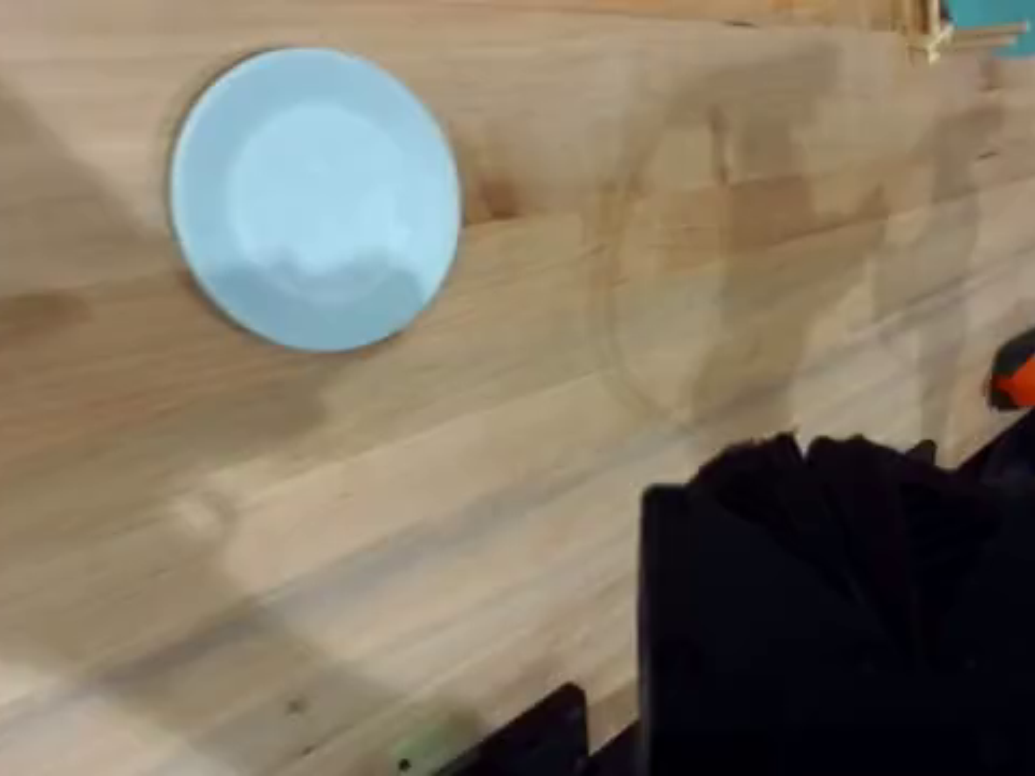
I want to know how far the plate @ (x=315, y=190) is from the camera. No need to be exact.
around 30 cm
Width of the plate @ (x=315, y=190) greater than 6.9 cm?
yes
